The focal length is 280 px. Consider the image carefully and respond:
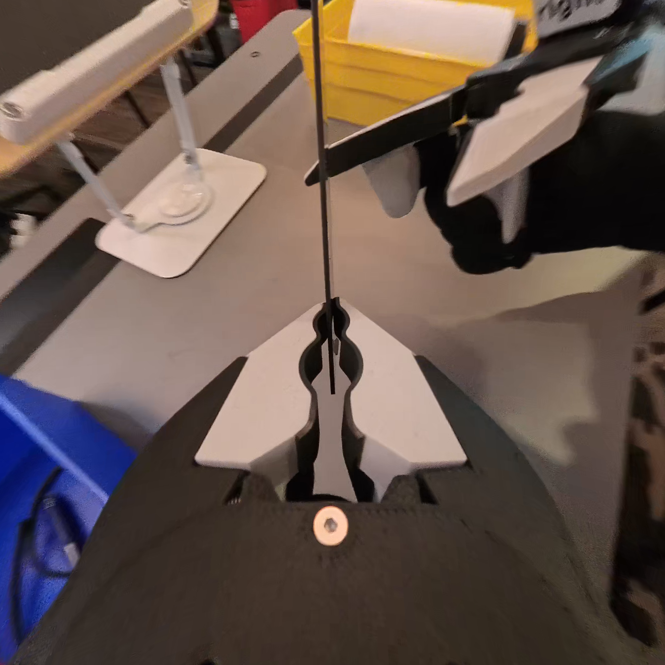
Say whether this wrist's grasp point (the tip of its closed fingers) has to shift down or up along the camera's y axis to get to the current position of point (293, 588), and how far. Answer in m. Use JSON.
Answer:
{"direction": "down", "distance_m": 0.054}

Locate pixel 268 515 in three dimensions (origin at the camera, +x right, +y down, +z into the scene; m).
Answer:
(-0.011, 0.033, 0.050)

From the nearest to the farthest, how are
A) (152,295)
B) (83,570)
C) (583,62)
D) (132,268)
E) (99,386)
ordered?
(83,570), (583,62), (99,386), (152,295), (132,268)

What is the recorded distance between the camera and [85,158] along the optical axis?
60.61 inches

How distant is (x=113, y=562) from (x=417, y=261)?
329mm

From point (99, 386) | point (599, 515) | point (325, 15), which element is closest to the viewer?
point (599, 515)

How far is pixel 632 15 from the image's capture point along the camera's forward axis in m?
0.135

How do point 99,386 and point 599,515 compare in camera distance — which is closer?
point 599,515

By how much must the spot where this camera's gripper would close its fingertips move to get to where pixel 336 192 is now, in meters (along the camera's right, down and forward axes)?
(0.005, -0.177, 0.232)

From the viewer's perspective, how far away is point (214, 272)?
0.350 m

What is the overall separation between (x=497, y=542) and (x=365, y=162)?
0.194m

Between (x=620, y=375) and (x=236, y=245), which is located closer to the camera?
(x=620, y=375)

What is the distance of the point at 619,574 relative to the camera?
8.52 inches

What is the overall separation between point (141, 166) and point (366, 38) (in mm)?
386

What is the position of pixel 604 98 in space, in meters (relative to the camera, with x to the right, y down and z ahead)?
(0.102, -0.088, 0.105)

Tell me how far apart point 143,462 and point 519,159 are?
0.141 metres

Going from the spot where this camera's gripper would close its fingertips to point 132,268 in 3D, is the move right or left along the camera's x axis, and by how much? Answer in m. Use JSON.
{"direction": "left", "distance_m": 0.265}

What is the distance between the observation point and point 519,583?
0.043m

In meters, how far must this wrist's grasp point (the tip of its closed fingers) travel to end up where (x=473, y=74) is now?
0.159

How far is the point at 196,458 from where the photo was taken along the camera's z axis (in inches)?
2.52

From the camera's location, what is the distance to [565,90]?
0.324ft

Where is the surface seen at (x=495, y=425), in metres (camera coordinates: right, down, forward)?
(0.042, 0.024, 0.071)

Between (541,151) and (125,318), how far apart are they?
0.404m

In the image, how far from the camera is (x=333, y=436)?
25.4 cm

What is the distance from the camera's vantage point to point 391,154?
17.7 cm

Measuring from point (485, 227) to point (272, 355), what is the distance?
0.531 feet

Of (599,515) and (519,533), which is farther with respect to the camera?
(599,515)
